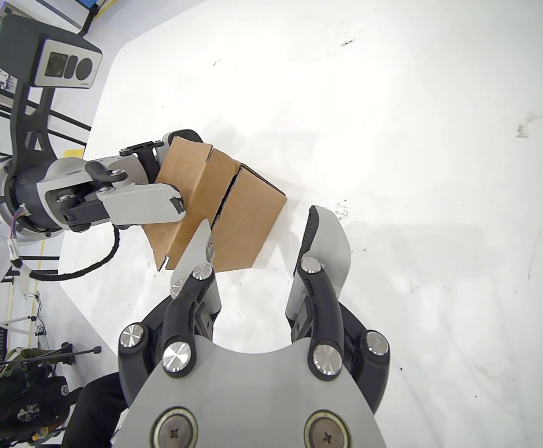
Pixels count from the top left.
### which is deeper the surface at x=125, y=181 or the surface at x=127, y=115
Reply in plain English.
The surface at x=127, y=115, by depth.

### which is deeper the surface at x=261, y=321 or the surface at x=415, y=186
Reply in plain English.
The surface at x=261, y=321, by depth.

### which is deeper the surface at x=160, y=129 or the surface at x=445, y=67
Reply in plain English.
The surface at x=160, y=129, by depth.

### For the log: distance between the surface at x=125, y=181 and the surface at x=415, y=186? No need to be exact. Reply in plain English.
About 20cm apart.

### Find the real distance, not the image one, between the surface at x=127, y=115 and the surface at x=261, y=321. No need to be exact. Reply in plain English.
Somewhere around 43cm.

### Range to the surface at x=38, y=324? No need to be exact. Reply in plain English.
Maybe 184cm.

